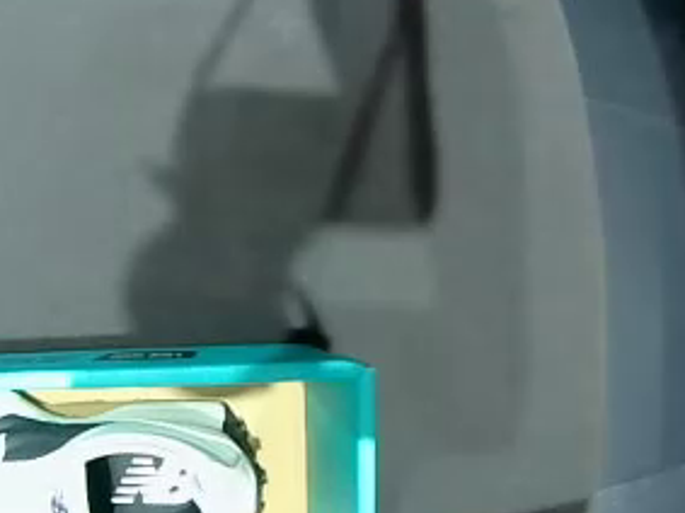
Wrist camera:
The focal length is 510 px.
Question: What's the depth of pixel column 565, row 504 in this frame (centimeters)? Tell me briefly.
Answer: Pixel column 565, row 504 appears at a camera distance of 40.6cm.

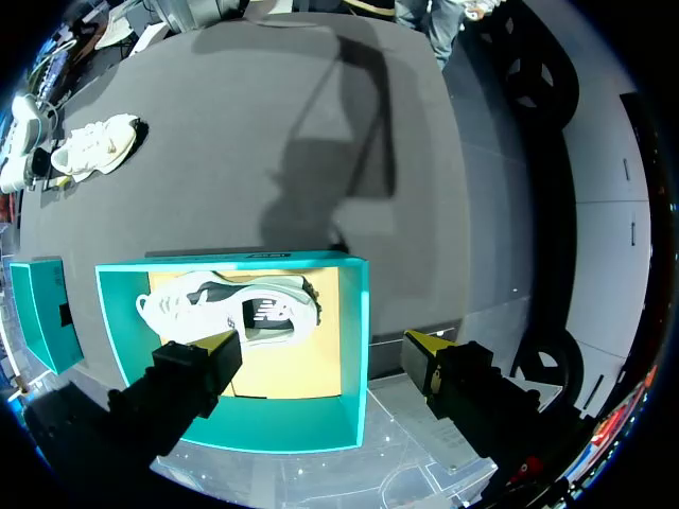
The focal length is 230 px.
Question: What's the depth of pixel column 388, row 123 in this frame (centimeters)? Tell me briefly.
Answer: Pixel column 388, row 123 appears at a camera distance of 36.7cm.

